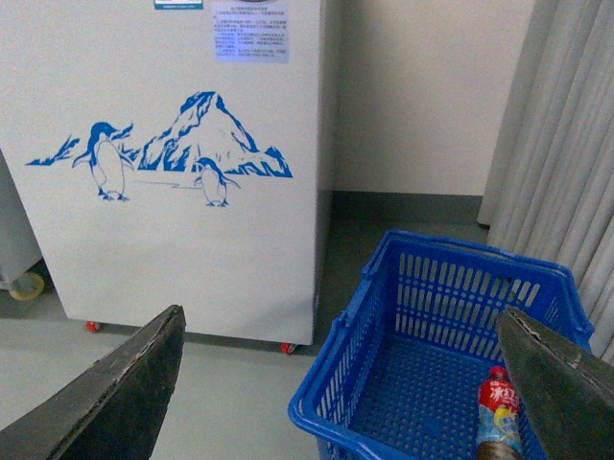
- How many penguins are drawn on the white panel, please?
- Two penguins
- Which one is more distant from the lens: the surface at 543,333 or the pale curtain seen at 566,144?
- The pale curtain seen at 566,144, by depth.
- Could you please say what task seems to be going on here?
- Picking or placing a bottle in a basket
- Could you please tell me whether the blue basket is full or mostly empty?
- The blue basket is mostly empty.
- From where the camera sits, does the drink seen at 499,415 lie nearer than the surface at 384,291?
- Yep
- hey which is further back, the blue basket seen at 451,288 or the surface at 64,428
- My answer is the blue basket seen at 451,288.
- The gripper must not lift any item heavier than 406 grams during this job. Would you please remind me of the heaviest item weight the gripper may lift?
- 406 grams
- Now find how far the surface at 265,209 is from the blue basket seen at 451,288.
- It's about 38.5 cm.
